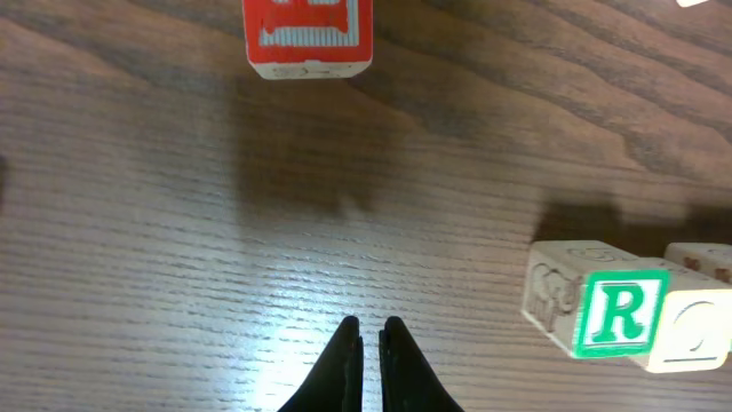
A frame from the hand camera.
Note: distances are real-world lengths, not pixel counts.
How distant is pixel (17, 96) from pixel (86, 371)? roughly 8.8 centimetres
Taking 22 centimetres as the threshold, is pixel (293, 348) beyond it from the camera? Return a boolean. False
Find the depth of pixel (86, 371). Close to 12.2 centimetres.
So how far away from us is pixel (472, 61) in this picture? That's 12.1 centimetres.
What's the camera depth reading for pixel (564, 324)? Approximately 11.6 centimetres.
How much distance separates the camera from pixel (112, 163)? About 11.0 centimetres.
